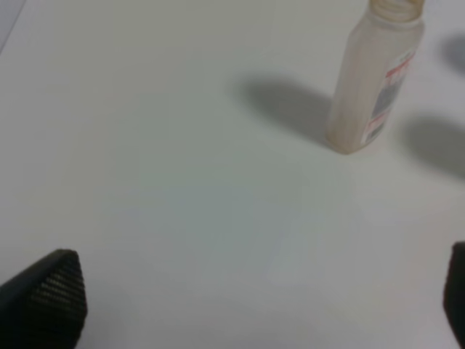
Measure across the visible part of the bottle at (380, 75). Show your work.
Physical size ~ 5.5 cm
Edge pixels: (343, 60), (402, 85)
Size in the image = sqrt((402 - 343)**2 + (85 - 60)**2) = 64 px
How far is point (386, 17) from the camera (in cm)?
31.0
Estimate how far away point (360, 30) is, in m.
0.327
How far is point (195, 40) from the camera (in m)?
0.526
